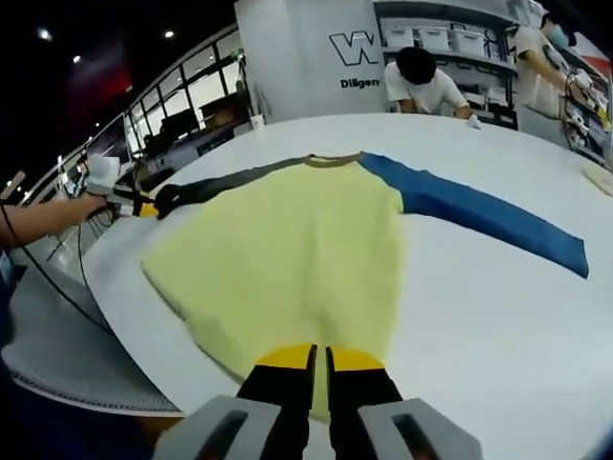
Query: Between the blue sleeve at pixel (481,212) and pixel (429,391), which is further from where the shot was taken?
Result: blue sleeve at pixel (481,212)
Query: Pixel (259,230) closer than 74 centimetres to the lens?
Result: yes
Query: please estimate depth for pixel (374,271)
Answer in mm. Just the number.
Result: 199
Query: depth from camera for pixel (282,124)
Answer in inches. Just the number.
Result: 43.4
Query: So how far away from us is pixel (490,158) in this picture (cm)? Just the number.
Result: 38.2
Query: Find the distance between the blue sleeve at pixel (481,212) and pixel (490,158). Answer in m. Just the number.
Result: 0.305
